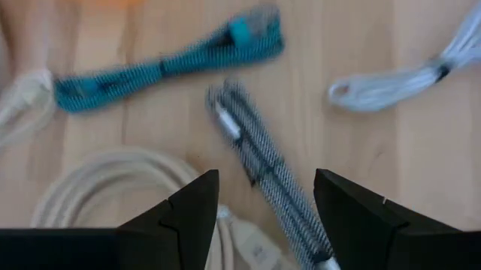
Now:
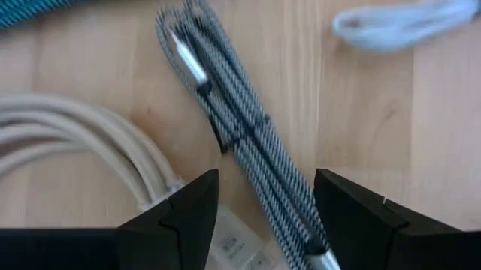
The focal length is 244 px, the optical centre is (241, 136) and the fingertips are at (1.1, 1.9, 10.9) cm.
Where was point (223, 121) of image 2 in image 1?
[251, 163]
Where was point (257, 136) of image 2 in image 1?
[276, 173]
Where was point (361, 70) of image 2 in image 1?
[353, 124]
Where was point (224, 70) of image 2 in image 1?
[251, 126]
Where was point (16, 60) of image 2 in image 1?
[111, 123]
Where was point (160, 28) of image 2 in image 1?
[207, 98]
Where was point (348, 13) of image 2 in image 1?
[340, 82]
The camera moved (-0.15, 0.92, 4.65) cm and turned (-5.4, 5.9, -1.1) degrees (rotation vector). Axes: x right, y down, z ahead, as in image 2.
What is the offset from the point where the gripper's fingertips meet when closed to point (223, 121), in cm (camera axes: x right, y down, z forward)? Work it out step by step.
In image 1: (251, 163)
Lens distortion: small
Corrected for the turn = (251, 163) rotated by (5.4, -5.9, 1.1) degrees = (226, 140)
Shift in y = 140 − 121 = 19 px
Pixels from centre = 140 − 136 = 4 px
Depth = (focal length × move down − pixels from centre × move ahead) ÷ shift = (244 × 0.92 − 4 × 4.65) ÷ 19 = (224.48 − 18.6) ÷ 19 = 205.88 ÷ 19 = 10.8 cm
Right of the camera = (x − centre x) × depth ÷ focal length = (223 − 241) × 10.8 ÷ 244 = -0.8 cm
Down from the camera = (y − centre y) × depth ÷ focal length = (121 − 136) × 10.8 ÷ 244 = -0.7 cm
Offset = (right, down, depth) − fingertips = (-0.8, -0.7, 10.8) − (1.1, 1.9, 10.9) = (-1.9, -2.6, -0.1) cm
Would closing now pinch that exact spot? no
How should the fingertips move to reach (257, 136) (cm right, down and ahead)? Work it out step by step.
In image 1: (276, 173)
Lens distortion: small
Corrected for the turn = (276, 173) rotated by (5.4, -5.9, 1.1) degrees = (250, 150)
Shift in y = 150 − 136 = 14 px
Pixels from centre = 150 − 136 = 14 px
Depth = (focal length × move down − pixels from centre × move ahead) ÷ shift = (244 × 0.92 − 14 × 4.65) ÷ 14 = (224.48 − 65.1) ÷ 14 = 159.38 ÷ 14 = 11.4 cm
Right of the camera = (x − centre x) × depth ÷ focal length = (257 − 241) × 11.4 ÷ 244 = 0.7 cm
Down from the camera = (y − centre y) × depth ÷ focal length = (136 − 136) × 11.4 ÷ 244 = 0.0 cm
Offset = (right, down, depth) − fingertips = (0.7, 0.0, 11.4) − (1.1, 1.9, 10.9) = (-0.4, -1.9, 0.5) cm
Would closing now pinch that exact spot? maybe
